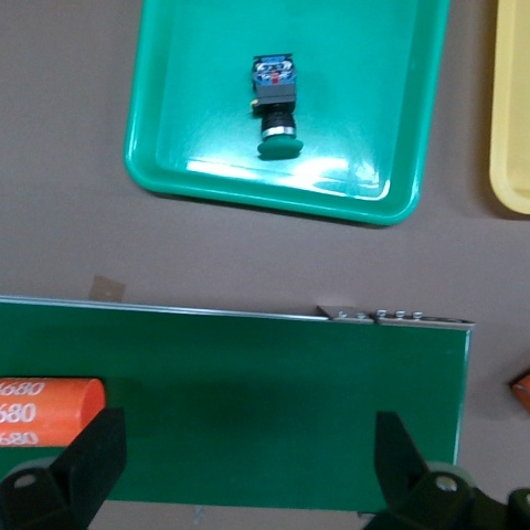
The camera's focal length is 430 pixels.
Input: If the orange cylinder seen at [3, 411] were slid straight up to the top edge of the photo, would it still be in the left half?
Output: yes
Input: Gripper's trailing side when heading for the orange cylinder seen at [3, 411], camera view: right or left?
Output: right
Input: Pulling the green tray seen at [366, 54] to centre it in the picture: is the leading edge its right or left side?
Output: left
